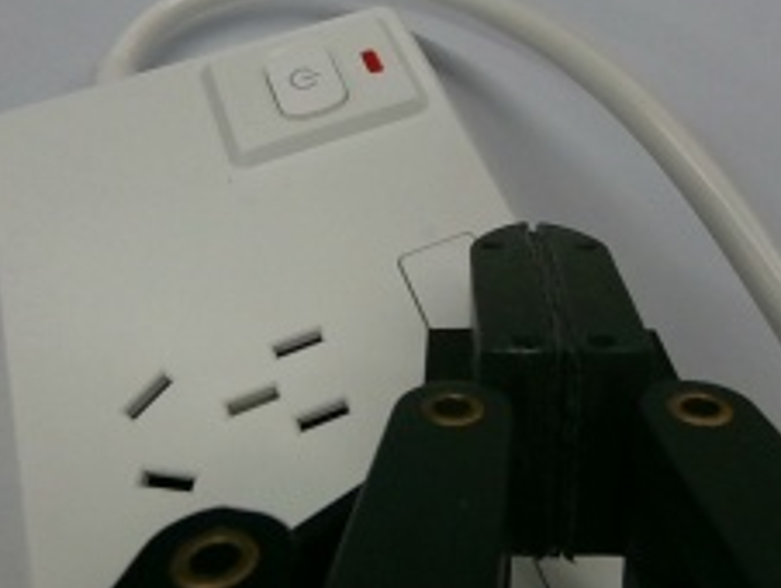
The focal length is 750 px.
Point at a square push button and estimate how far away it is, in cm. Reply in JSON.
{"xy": [309, 91], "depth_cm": 14.3}
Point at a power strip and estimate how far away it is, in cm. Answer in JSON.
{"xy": [247, 198], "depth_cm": 13.1}
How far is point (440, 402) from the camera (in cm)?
7.2
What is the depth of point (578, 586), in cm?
7.8
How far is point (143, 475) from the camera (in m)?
0.106
